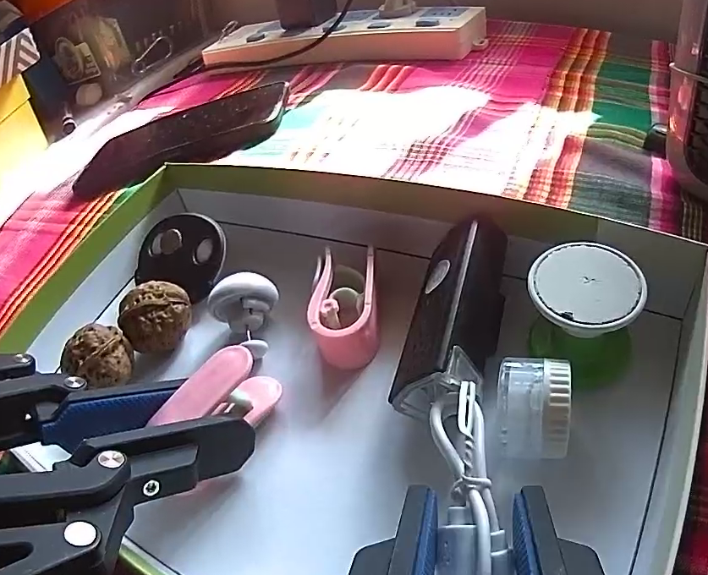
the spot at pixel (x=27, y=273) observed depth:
0.294 m.
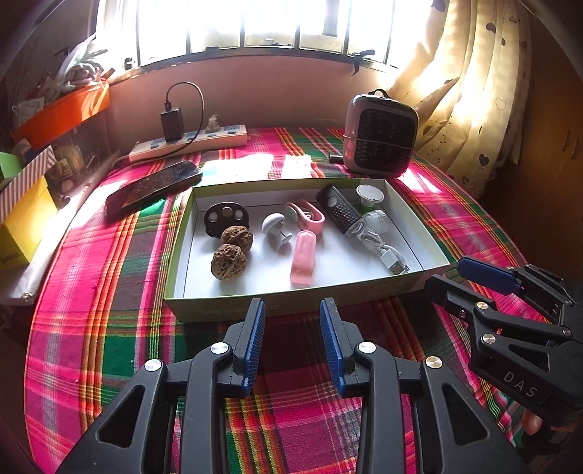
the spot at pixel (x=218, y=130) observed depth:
0.404 m.
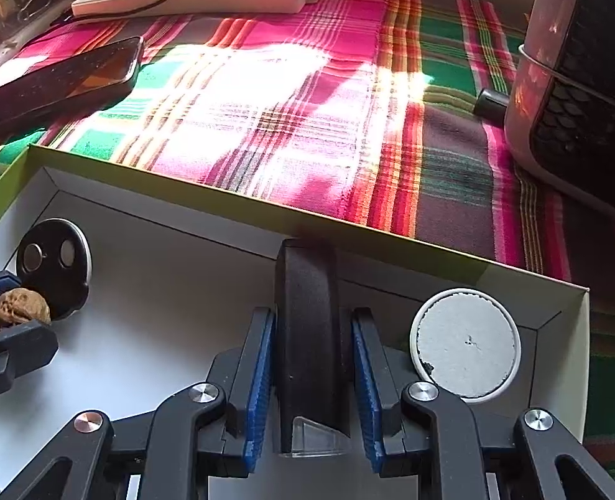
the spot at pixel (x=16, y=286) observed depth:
0.126 m.
